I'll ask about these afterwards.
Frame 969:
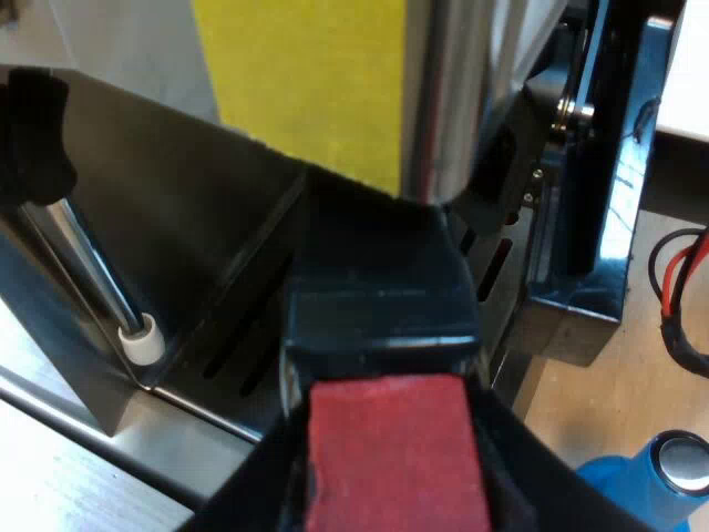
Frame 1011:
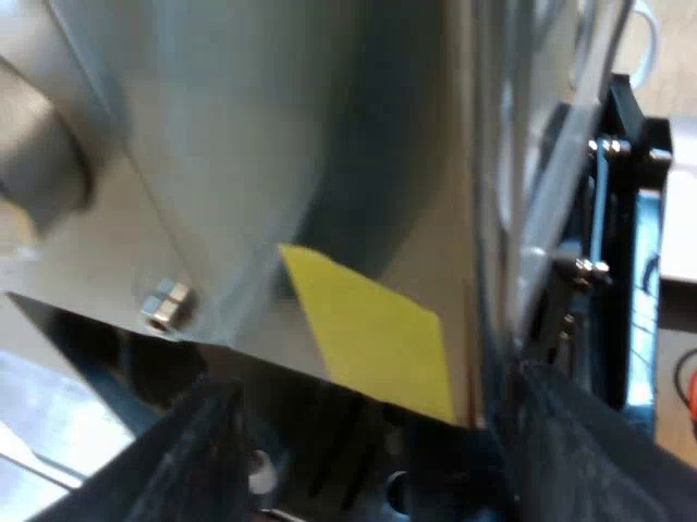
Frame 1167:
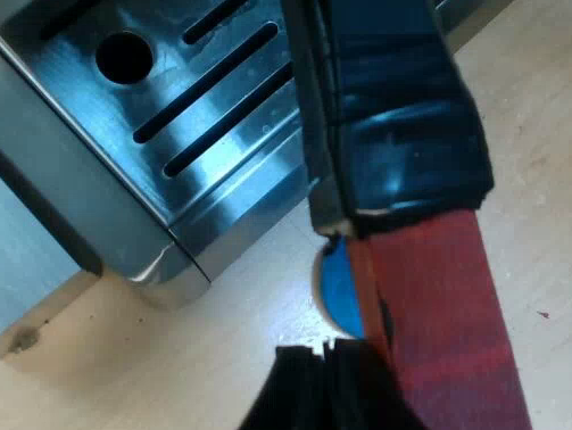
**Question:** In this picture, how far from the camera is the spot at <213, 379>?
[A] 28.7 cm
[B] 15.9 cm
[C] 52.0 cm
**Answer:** [A] 28.7 cm

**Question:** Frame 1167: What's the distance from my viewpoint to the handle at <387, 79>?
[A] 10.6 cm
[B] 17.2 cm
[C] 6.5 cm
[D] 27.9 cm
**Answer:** [A] 10.6 cm

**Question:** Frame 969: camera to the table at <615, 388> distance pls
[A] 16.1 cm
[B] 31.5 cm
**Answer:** [B] 31.5 cm

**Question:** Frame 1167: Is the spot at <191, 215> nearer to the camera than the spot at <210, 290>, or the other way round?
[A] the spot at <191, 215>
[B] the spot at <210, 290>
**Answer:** [A] the spot at <191, 215>

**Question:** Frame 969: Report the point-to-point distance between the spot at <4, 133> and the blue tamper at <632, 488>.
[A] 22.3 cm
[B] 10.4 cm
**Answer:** [A] 22.3 cm

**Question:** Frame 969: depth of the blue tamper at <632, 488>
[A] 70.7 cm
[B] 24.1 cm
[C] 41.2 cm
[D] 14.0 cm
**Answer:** [B] 24.1 cm

